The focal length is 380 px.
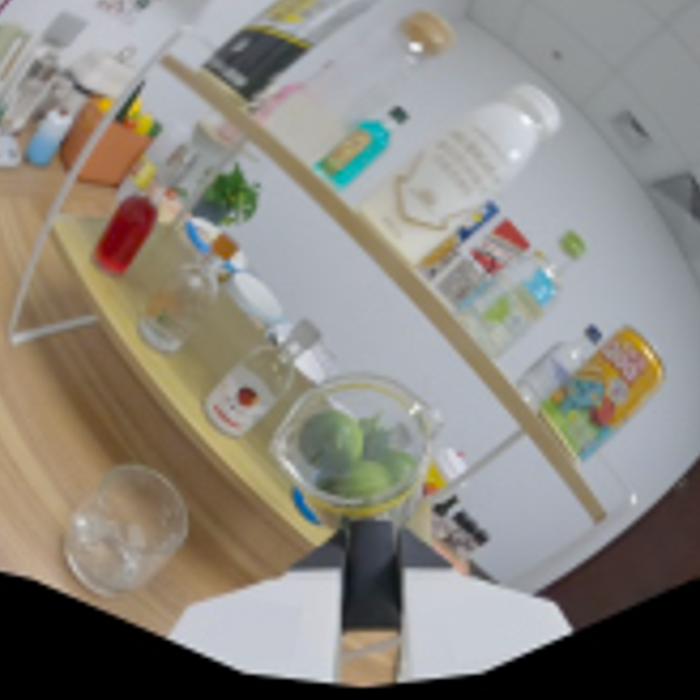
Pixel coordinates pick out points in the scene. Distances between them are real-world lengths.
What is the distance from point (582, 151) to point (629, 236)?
0.58 metres

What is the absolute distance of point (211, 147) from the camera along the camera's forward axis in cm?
133.7

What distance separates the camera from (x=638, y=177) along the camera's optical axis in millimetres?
1580

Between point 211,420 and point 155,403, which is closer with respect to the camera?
point 211,420

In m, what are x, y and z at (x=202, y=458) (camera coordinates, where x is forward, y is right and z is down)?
(0.419, -0.181, 0.133)

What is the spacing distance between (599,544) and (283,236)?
10.463 ft

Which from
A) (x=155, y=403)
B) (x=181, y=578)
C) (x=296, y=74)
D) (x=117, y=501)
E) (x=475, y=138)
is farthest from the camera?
(x=296, y=74)

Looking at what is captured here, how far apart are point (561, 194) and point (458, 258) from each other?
74.1 centimetres

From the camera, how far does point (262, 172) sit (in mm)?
1977

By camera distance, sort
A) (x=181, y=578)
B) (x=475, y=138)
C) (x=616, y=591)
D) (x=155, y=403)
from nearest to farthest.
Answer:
(x=475, y=138), (x=181, y=578), (x=155, y=403), (x=616, y=591)

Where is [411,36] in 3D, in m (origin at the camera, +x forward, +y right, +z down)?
(0.176, 0.038, -0.207)

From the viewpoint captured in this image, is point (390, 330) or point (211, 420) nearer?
point (211, 420)

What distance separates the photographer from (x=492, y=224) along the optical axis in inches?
72.14

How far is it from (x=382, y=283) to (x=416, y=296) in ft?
6.10

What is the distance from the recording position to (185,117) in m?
1.09

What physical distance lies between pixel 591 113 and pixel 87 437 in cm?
254.7

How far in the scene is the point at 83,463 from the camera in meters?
0.28

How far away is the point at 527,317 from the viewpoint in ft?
0.66

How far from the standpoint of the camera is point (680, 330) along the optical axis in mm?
1723

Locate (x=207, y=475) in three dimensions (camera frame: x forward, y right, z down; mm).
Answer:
(406, -172, 150)

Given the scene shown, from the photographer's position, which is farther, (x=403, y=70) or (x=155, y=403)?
(x=155, y=403)

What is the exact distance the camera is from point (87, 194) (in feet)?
1.86

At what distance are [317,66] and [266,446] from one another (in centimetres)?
176.0
